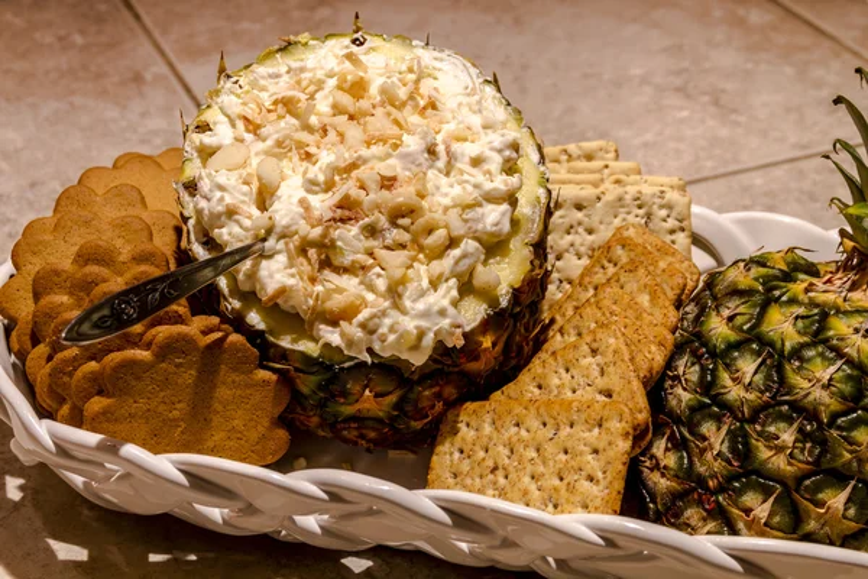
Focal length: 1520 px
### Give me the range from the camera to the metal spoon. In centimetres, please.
Around 46.9 cm

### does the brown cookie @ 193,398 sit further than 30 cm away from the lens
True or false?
True

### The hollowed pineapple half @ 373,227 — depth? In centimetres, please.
Around 48.3 cm

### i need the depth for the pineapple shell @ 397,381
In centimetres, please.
Around 48.4 cm

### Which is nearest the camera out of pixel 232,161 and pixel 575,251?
Pixel 232,161

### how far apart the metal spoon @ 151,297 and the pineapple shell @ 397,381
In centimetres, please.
Around 8.1 cm

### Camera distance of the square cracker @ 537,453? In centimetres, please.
Around 48.9 cm

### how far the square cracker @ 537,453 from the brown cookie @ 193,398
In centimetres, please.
Around 11.3 cm

